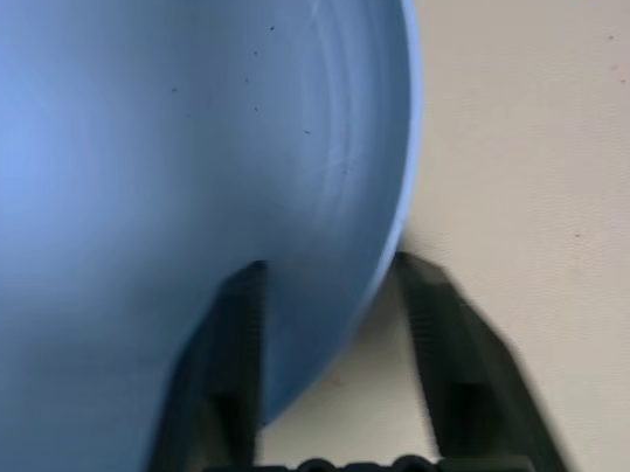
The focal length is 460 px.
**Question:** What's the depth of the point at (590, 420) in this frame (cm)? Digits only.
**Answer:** 14.0

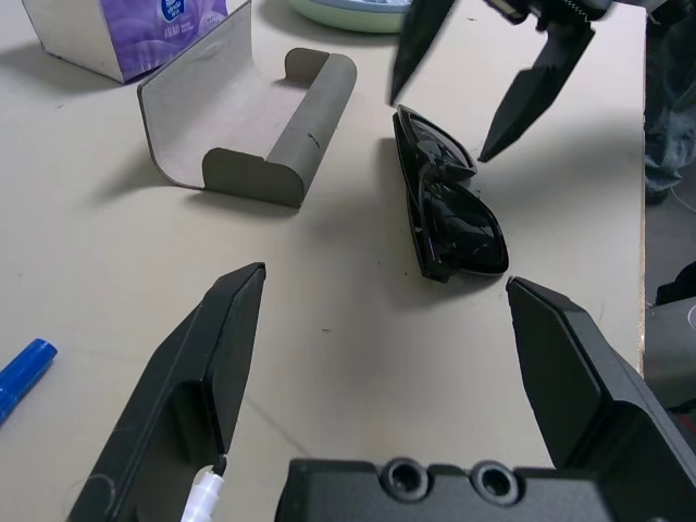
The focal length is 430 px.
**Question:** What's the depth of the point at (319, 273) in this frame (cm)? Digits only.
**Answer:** 22.2

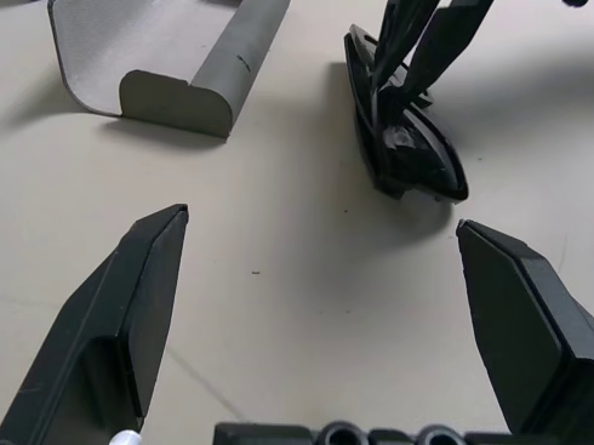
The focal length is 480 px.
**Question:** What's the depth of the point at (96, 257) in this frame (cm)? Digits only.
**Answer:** 19.4

